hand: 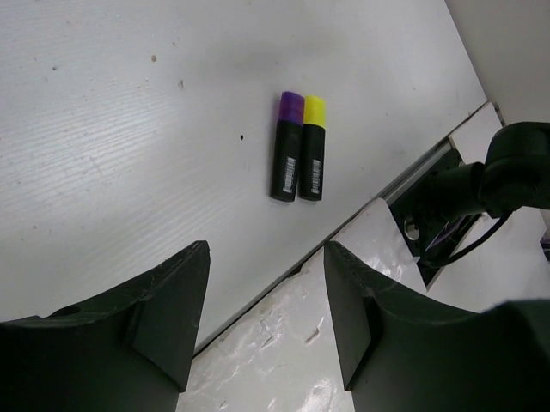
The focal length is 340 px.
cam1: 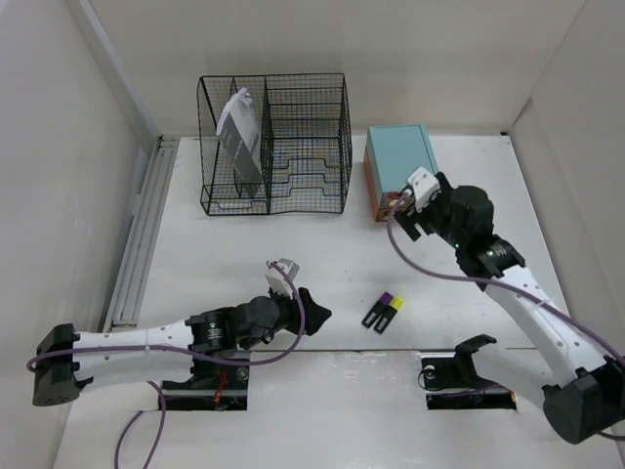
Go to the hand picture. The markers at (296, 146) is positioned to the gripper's right.
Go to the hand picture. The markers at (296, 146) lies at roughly thirty-one centimetres from the camera.
